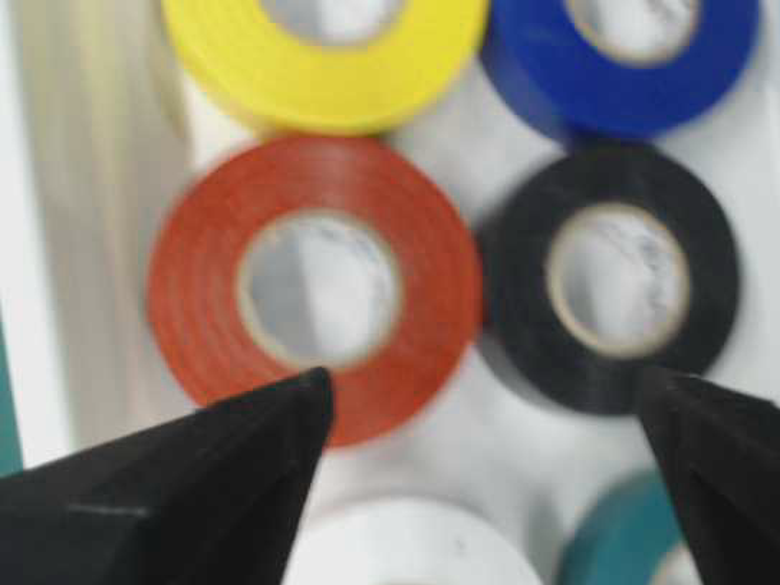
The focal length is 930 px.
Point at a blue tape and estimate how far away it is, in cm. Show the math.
Position in the image: (563, 86)
Edges: (487, 71), (740, 71)
Size in the image = 740 - 487 = 253 px
Real size ~ 6.5 cm
Distance = focal length * real size / size in the image = 930 * 6.5 / 253 = 23.9 cm
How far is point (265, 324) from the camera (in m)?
0.229
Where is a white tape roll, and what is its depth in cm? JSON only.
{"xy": [394, 578], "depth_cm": 21.4}
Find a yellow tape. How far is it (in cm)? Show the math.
Position in the image: (368, 86)
Edges: (187, 67), (463, 67)
Size in the image = 463 - 187 = 276 px
Real size ~ 6.3 cm
Distance = focal length * real size / size in the image = 930 * 6.3 / 276 = 21.2 cm
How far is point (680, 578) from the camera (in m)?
0.247
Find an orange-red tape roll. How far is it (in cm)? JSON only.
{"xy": [298, 173], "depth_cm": 21.1}
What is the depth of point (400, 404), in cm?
21.5
